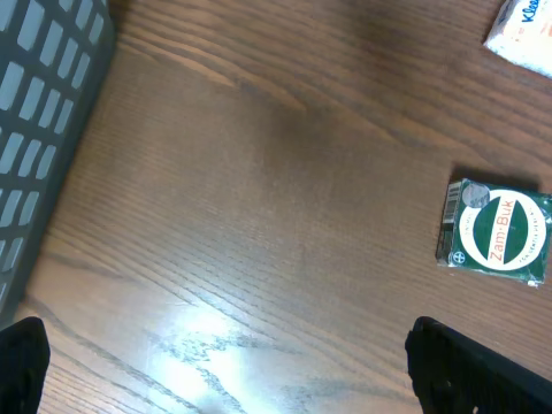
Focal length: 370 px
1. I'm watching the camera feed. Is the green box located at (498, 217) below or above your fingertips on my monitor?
above
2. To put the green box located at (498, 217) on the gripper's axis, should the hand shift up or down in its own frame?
down
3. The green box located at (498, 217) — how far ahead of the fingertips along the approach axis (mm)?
158
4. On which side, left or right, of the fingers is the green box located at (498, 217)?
right
